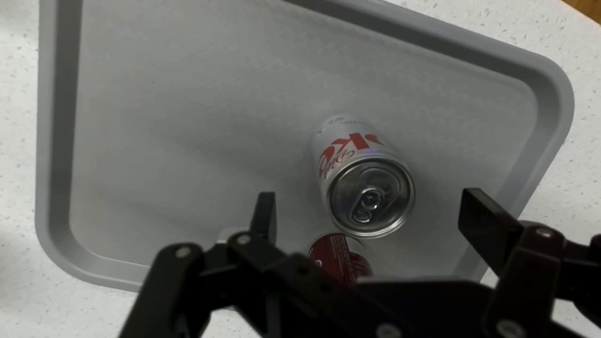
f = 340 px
The breadth of the gray can at pixel (364, 177) is about 2.0 inches.
In the depth comparison of the gray can at pixel (364, 177) and the gray tray, the closer one is the gray can.
The range from the camera to the red can at pixel (336, 250) is 11.9 inches.
